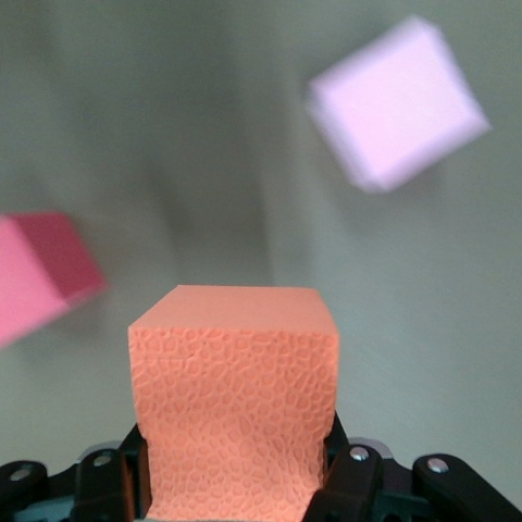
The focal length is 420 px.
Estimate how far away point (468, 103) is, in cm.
21.5
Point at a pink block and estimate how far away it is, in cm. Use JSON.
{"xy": [13, 274], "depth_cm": 23.2}
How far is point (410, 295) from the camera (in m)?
0.28
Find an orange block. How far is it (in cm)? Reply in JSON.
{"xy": [236, 363], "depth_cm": 11.8}
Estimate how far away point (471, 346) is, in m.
0.29
